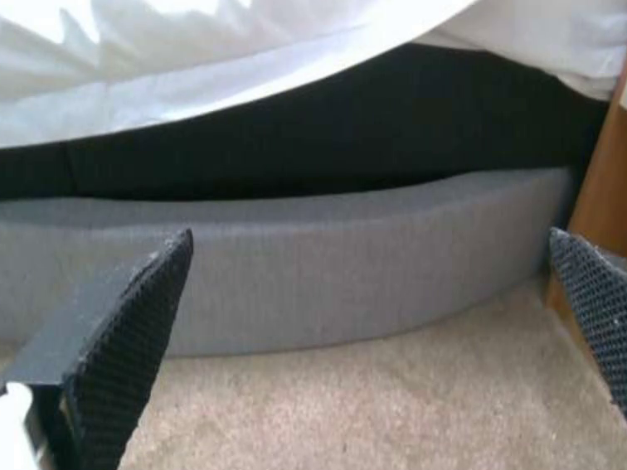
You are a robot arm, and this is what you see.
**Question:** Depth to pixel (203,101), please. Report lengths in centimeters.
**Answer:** 39.3 cm

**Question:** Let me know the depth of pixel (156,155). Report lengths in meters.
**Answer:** 0.485 m

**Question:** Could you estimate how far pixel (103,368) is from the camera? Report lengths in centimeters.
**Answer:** 7.9 cm

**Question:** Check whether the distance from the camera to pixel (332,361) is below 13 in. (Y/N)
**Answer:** N

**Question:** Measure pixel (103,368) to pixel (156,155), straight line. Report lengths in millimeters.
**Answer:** 439 mm

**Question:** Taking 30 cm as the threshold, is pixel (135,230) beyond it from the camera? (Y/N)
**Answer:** Y

